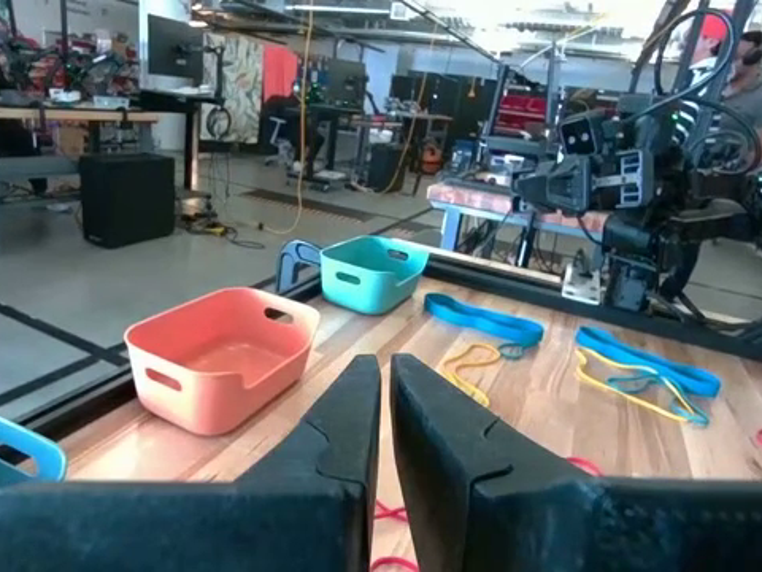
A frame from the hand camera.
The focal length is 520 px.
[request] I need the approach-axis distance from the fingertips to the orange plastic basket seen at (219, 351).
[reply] About 13.1 inches along the axis.
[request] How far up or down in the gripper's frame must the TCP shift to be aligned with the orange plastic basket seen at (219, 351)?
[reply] Shift 6.3 inches down.
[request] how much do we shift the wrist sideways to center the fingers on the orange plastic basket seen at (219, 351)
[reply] Estimate: 4.9 inches to the left.
